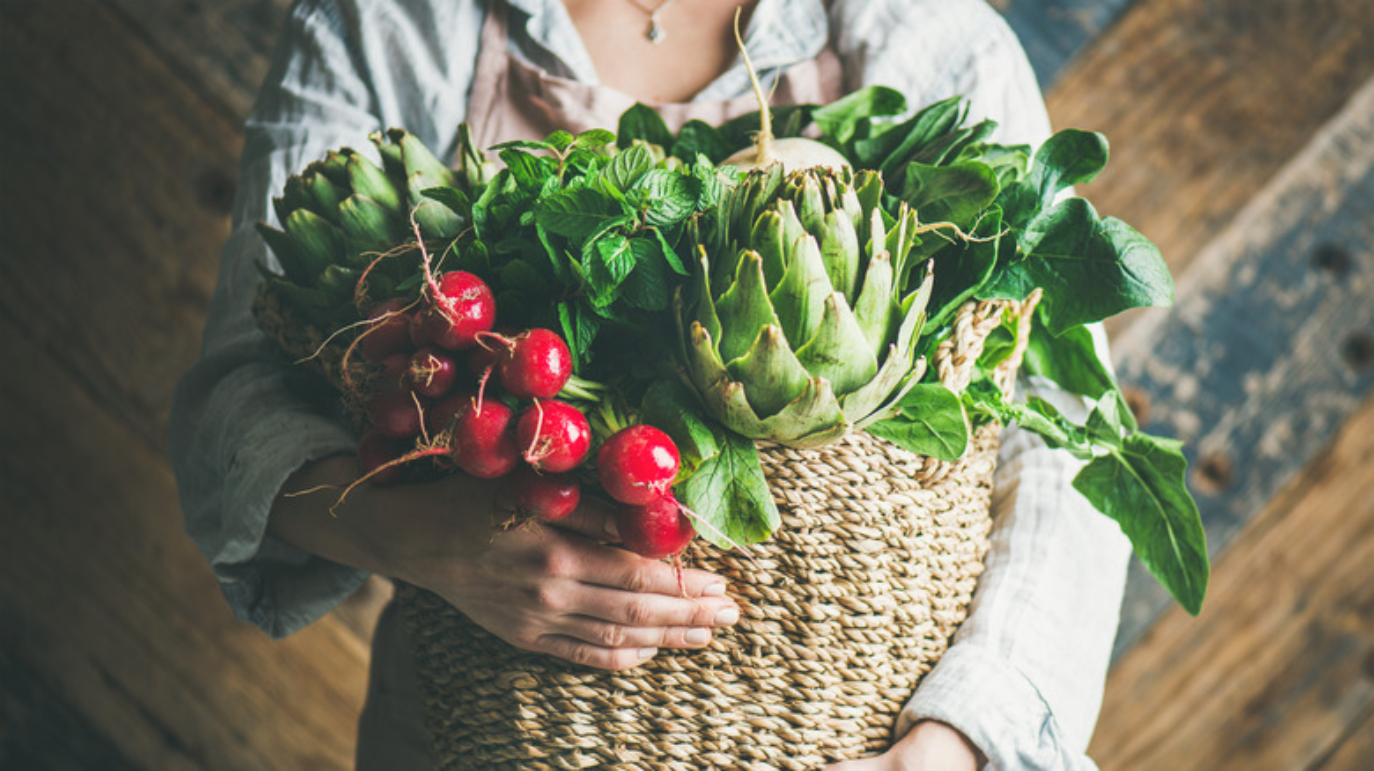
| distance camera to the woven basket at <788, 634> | 0.555 m |
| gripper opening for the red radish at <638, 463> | 0.038 m |
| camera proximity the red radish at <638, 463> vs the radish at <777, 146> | the red radish |
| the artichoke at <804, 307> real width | 0.114 m |
